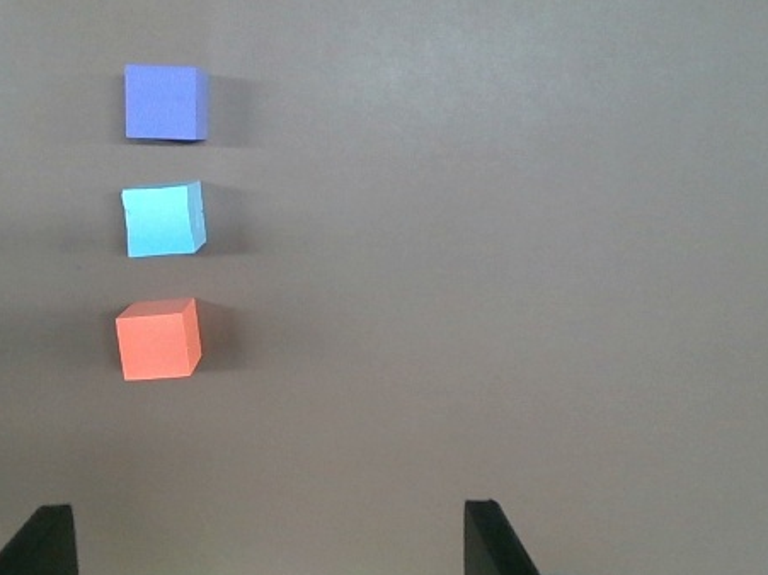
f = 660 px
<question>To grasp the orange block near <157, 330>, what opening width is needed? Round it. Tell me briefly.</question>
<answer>3 inches, roughly.</answer>
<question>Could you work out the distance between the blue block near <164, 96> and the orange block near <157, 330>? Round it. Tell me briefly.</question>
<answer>I'd say 8 inches.</answer>
